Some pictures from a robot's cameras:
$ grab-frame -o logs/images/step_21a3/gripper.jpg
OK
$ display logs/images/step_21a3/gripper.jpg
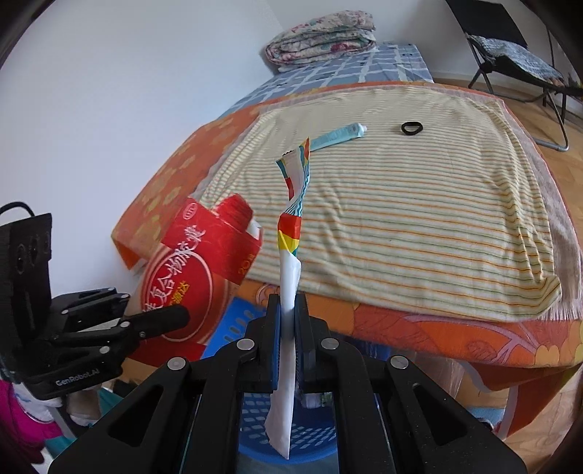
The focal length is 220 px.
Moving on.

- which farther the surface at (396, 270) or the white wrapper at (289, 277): surface at (396, 270)
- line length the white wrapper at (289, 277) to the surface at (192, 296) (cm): 8
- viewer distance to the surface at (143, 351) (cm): 13
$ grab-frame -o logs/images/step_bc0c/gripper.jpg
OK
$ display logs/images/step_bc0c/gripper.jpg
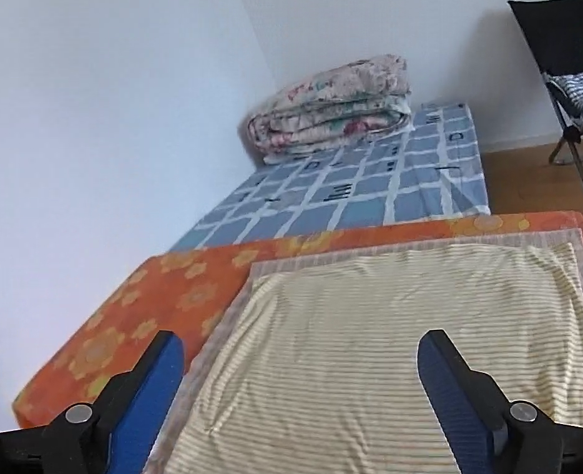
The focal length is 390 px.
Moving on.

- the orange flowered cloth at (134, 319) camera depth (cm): 85
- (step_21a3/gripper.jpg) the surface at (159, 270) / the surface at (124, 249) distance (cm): 78
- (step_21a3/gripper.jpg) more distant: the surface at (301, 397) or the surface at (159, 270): surface at (301, 397)
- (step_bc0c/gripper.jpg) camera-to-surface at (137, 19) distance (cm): 118
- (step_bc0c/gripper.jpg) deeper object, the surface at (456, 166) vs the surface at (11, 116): surface at (456, 166)
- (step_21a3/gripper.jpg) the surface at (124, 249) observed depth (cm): 70
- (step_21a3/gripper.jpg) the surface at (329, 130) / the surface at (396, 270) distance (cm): 29
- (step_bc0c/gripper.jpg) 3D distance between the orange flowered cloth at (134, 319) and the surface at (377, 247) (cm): 58
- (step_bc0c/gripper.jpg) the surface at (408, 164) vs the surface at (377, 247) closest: surface at (377, 247)
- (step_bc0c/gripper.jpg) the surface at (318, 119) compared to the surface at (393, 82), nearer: surface at (393, 82)
